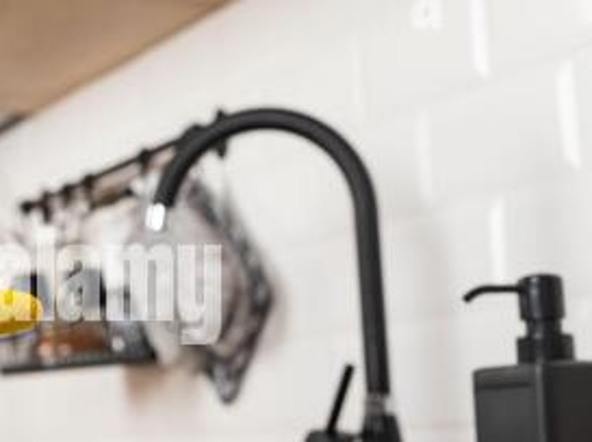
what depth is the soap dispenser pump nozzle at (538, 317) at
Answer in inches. 53.8 in
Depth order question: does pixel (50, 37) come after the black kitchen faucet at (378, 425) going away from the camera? Yes
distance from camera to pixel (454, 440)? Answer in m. 1.657 m
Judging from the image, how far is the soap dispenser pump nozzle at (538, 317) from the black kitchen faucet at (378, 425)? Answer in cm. 22.6 cm
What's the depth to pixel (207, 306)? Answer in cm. 189.3 cm
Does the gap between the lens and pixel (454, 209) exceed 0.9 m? Yes
